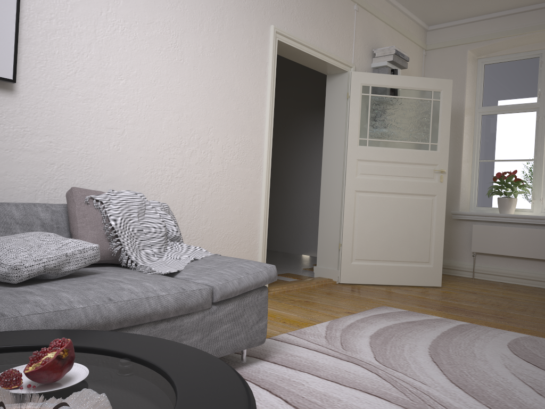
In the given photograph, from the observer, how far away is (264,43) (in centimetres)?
387

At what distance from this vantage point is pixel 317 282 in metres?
4.66

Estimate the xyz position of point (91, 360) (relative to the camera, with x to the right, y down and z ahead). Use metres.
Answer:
(-0.45, 0.35, 1.06)

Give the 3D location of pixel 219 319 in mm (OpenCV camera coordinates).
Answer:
(-316, 502, 2075)

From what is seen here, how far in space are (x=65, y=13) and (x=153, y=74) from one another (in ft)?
2.03

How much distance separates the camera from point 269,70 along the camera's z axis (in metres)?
3.92

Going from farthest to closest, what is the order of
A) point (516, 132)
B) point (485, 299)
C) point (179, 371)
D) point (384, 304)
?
point (516, 132)
point (485, 299)
point (384, 304)
point (179, 371)

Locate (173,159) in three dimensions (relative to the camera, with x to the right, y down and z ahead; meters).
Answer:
(-0.81, -0.31, 3.24)

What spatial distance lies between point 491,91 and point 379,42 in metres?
1.82

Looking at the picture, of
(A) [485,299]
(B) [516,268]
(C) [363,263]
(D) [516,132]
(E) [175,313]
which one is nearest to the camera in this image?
(E) [175,313]

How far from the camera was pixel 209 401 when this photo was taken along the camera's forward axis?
2.84ft

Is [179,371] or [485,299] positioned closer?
[179,371]

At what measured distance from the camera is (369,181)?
4.82 metres

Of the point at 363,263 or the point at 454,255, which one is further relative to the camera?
the point at 454,255

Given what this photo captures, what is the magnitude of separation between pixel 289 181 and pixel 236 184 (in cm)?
401

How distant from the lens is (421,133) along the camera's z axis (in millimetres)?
4885

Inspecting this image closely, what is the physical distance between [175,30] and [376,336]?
2.41 meters

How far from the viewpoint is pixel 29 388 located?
2.94 feet

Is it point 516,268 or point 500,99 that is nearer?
point 516,268

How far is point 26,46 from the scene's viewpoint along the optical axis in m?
2.49

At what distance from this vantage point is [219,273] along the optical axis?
220 cm

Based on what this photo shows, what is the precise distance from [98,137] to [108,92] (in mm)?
283

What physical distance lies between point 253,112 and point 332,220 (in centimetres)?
160
